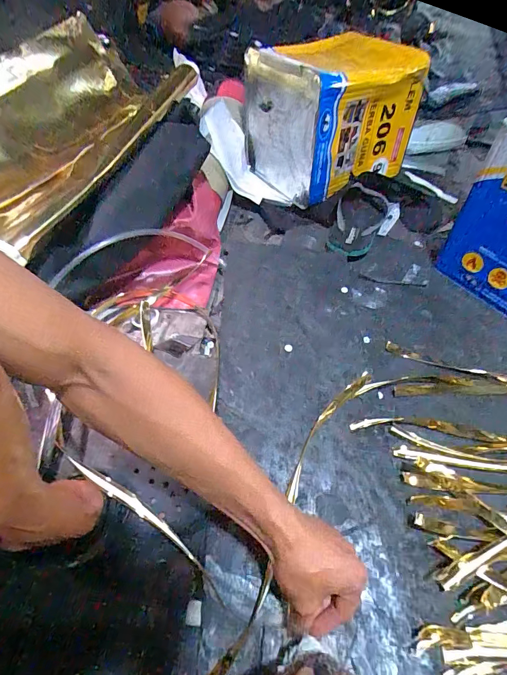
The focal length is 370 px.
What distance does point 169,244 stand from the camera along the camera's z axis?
0.675 m

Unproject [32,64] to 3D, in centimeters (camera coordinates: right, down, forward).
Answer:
(-45.6, -56.3, 76.7)

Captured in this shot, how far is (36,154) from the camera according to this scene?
0.714 metres

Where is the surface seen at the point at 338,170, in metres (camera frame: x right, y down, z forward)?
(0.170, -0.336, 0.750)

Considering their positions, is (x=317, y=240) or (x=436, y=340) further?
(x=317, y=240)

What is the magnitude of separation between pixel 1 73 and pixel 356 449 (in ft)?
3.336

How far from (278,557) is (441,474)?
262mm

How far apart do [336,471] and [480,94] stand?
36.88 inches

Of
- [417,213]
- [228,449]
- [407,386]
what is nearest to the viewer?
[228,449]

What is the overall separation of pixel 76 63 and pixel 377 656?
1.081m

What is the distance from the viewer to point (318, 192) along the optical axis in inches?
29.92

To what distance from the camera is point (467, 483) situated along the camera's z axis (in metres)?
0.473

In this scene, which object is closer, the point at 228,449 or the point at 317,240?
the point at 228,449

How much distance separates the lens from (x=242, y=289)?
672 millimetres

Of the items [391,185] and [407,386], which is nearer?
[407,386]

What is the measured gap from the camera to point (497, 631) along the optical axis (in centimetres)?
38.6

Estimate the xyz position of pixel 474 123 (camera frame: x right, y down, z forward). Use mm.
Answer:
(536, -521, 904)

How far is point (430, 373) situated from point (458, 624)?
30.4 cm

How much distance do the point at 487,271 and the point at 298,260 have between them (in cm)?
31.4

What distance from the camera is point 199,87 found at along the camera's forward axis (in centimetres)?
91.8

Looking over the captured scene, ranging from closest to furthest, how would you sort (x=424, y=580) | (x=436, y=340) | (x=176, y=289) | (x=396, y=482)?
(x=424, y=580), (x=396, y=482), (x=436, y=340), (x=176, y=289)

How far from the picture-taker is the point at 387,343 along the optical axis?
60.2 cm

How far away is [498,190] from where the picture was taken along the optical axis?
0.543 meters
